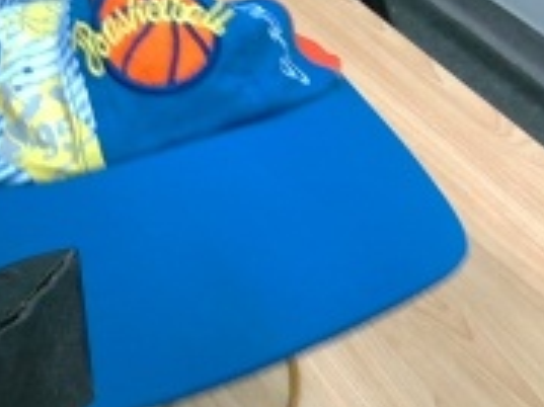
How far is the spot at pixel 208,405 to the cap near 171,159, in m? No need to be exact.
0.24 m

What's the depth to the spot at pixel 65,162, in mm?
183 mm

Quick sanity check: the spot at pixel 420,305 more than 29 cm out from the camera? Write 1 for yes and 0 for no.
1

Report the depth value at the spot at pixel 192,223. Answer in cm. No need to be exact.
17 cm

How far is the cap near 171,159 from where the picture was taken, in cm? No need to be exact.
18 cm

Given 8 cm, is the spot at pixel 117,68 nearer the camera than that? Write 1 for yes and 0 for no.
0

